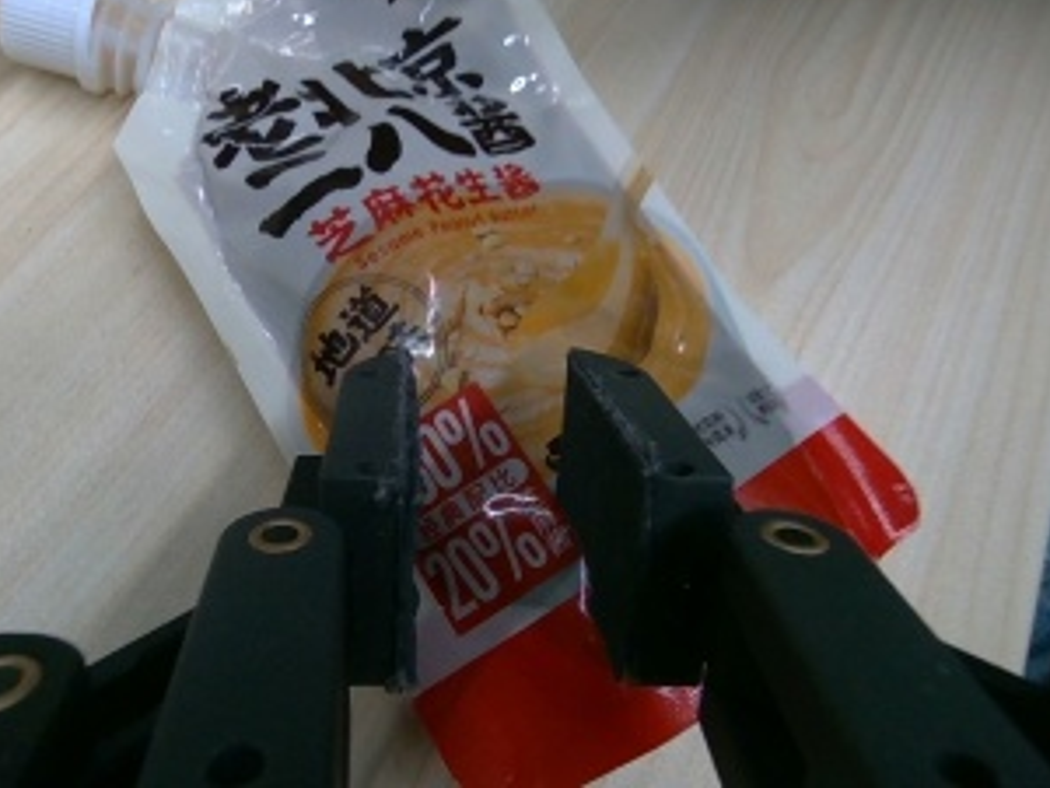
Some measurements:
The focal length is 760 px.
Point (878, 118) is 0 inches above the table.
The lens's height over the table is 5 inches.
